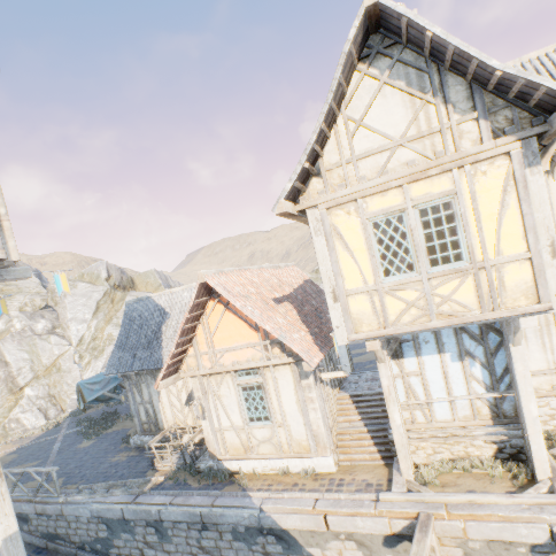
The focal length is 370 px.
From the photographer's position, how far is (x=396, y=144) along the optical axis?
7.52 meters

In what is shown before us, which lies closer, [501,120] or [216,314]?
[501,120]

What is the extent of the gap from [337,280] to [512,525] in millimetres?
5811

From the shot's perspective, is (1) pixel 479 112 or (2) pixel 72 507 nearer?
(1) pixel 479 112

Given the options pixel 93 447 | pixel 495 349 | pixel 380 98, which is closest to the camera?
pixel 380 98

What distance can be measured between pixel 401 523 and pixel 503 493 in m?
2.17

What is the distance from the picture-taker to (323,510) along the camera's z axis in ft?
27.6

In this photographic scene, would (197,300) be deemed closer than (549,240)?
No

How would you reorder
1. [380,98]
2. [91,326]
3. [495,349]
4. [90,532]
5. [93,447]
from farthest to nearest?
[91,326]
[93,447]
[90,532]
[495,349]
[380,98]

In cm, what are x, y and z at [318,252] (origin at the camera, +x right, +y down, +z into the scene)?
(85, -51, 817)

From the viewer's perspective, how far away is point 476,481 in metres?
8.66

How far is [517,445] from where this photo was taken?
905 cm

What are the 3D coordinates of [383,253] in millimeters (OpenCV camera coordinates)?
(2096, -453, 7767)

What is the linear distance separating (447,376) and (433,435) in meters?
1.65

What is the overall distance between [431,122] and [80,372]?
34.9 metres

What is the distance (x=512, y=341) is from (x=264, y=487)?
727cm

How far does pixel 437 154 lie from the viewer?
7.30 meters

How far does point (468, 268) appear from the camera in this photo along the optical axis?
729 cm

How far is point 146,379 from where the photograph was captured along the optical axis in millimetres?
15087

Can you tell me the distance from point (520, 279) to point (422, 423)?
466 centimetres

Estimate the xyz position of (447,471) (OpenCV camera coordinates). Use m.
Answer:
(4.18, 4.87, 9.19)

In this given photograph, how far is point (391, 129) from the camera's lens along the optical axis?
7581mm

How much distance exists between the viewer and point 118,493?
35.6 ft
